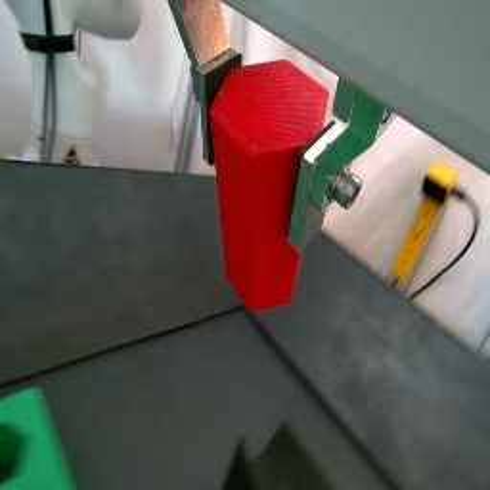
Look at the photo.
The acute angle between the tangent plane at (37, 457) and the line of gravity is 88°.
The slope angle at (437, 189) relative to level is 40°.
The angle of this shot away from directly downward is 66°.
